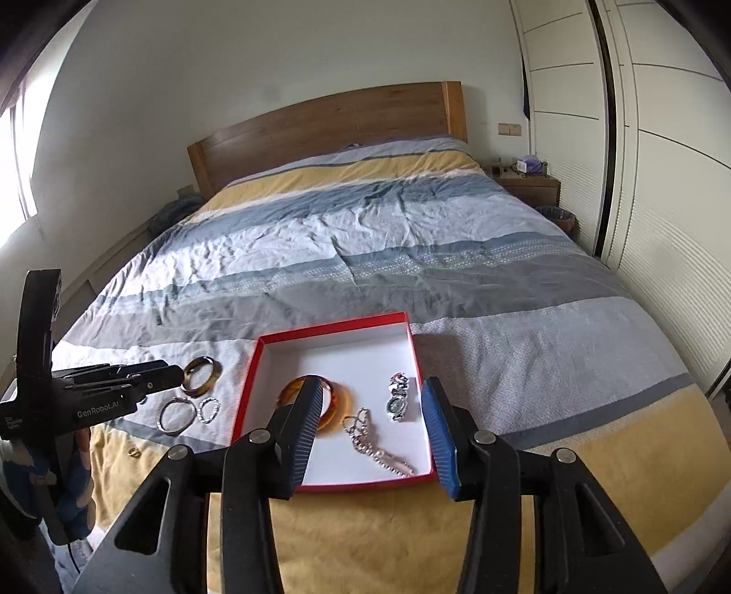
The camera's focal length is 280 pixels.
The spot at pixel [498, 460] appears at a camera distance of 6.7 cm.
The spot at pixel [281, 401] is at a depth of 31.6 cm.
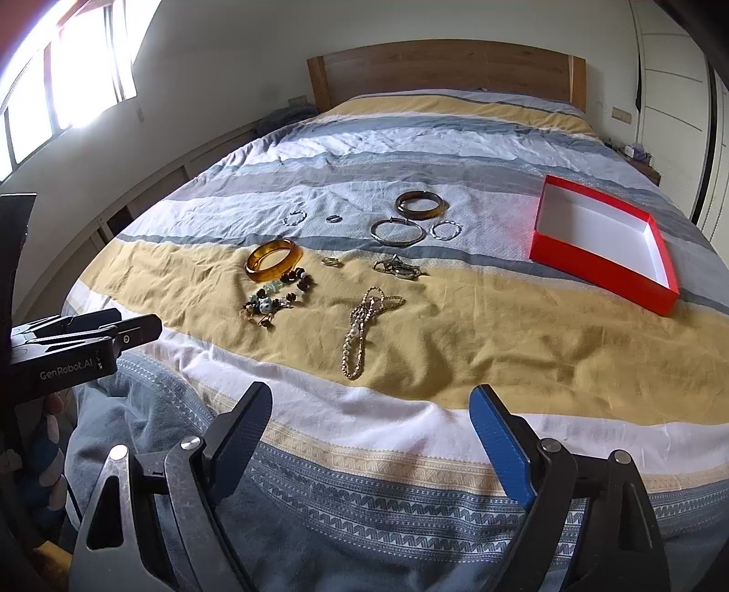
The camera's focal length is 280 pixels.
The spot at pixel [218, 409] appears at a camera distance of 20.3 cm.
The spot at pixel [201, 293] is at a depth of 32.7 cm.
